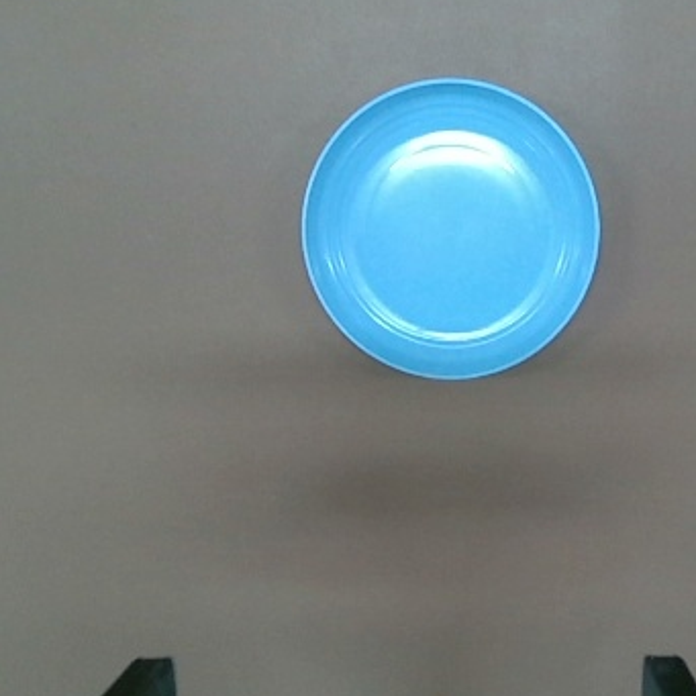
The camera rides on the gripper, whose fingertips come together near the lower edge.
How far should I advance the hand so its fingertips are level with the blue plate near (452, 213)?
about 0.391m
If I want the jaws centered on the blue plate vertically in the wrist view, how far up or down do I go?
up: 0.139m
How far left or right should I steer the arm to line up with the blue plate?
right: 0.003m
